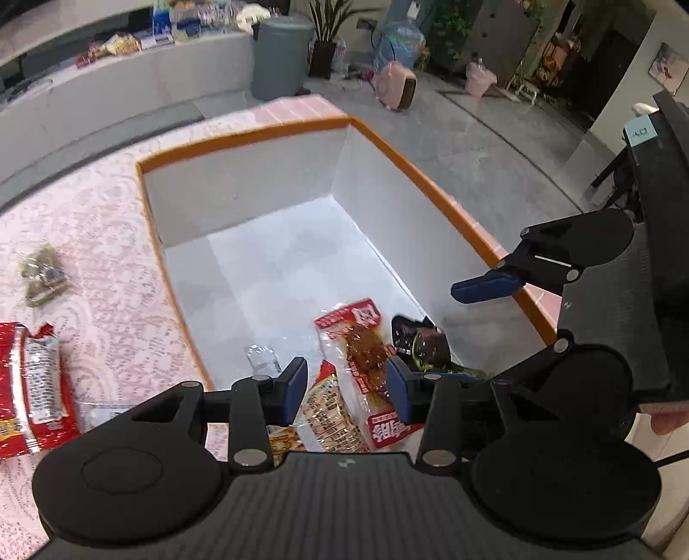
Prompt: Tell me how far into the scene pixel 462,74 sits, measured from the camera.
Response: Around 197.7 centimetres.

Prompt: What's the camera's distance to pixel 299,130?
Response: It's about 26.9 centimetres away.

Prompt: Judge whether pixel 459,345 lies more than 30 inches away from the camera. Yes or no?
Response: No

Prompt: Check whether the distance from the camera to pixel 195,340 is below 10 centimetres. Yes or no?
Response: No

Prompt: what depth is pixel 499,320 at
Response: I'd say 24.2 centimetres.

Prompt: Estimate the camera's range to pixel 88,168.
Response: It's about 32.4 centimetres away.

